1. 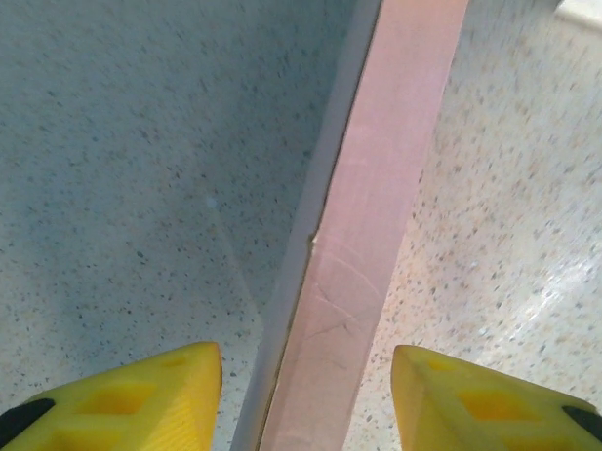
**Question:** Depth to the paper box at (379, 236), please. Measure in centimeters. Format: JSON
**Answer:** {"result_cm": 11.3}

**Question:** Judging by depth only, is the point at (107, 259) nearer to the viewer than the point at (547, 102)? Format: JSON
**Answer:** {"result": false}

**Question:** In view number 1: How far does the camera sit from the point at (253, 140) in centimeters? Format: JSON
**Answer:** {"result_cm": 25.8}

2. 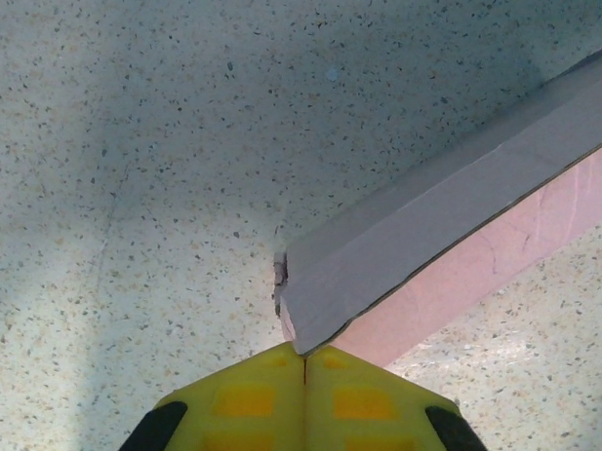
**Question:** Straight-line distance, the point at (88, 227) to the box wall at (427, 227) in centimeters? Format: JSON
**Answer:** {"result_cm": 21.3}

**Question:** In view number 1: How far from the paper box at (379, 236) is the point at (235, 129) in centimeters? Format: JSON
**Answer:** {"result_cm": 17.6}

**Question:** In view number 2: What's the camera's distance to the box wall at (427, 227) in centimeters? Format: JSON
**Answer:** {"result_cm": 10.1}

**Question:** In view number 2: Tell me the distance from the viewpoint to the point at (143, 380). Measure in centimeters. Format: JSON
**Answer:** {"result_cm": 23.6}

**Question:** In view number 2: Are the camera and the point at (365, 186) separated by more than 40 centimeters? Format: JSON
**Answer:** {"result": false}

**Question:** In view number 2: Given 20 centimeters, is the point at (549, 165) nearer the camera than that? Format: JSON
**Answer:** {"result": true}

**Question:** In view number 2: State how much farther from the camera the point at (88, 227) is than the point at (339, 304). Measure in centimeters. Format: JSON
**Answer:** {"result_cm": 14.9}

